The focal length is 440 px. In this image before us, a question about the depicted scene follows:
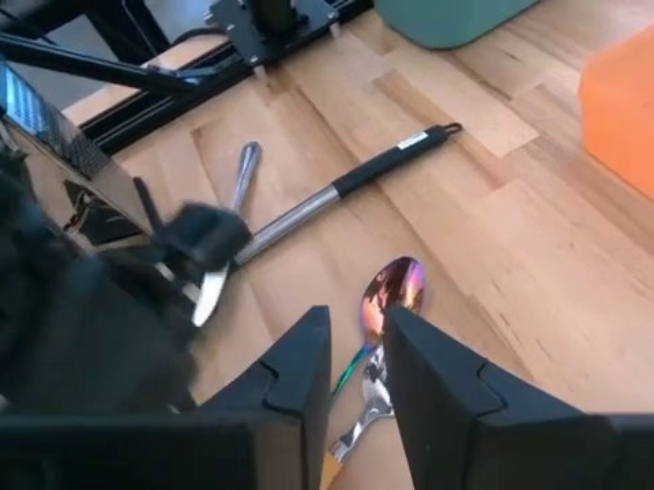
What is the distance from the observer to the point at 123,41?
3.044ft

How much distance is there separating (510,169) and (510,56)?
147 mm

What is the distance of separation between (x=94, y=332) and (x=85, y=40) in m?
0.985

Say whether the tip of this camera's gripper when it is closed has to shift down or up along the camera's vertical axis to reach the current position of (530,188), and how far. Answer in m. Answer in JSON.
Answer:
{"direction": "up", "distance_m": 0.062}

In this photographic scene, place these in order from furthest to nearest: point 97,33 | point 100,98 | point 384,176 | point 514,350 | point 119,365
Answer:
point 97,33 → point 100,98 → point 384,176 → point 514,350 → point 119,365

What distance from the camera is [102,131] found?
1.850 ft

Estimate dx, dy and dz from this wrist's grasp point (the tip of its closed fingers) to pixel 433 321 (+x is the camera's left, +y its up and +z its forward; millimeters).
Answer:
(-65, -34, 197)

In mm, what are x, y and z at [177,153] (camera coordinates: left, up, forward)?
(173, 107, 510)

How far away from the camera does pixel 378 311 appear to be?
0.302 metres

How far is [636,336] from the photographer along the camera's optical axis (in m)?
0.263

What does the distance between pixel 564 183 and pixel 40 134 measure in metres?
0.399

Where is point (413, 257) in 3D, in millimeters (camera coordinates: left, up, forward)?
(-60, -9, 309)

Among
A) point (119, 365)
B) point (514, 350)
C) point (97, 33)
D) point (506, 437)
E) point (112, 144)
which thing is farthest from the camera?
point (97, 33)

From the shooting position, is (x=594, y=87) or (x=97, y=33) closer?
(x=594, y=87)

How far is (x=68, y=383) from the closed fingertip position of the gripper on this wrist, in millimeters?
99

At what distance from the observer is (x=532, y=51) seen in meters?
0.428

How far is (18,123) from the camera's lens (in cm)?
30.8

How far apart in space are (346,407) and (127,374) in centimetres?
17.4

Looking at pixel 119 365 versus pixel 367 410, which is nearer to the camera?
pixel 119 365

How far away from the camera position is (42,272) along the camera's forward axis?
167mm

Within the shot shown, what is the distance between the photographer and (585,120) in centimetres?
32.6

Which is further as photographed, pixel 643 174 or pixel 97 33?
pixel 97 33

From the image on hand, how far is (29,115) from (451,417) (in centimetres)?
38.4

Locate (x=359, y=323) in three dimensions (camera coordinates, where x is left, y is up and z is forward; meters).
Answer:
(-0.023, -0.057, 0.321)

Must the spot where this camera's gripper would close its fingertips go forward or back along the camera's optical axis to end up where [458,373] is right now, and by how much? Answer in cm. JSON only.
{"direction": "back", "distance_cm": 3.8}

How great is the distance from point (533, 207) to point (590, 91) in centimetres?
8.6

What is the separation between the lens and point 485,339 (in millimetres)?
288
